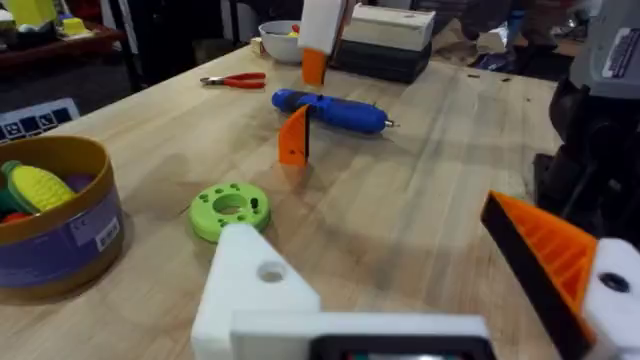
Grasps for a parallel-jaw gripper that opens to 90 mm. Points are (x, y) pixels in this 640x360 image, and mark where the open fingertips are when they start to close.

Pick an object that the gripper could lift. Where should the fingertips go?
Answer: [[271, 120], [320, 135]]

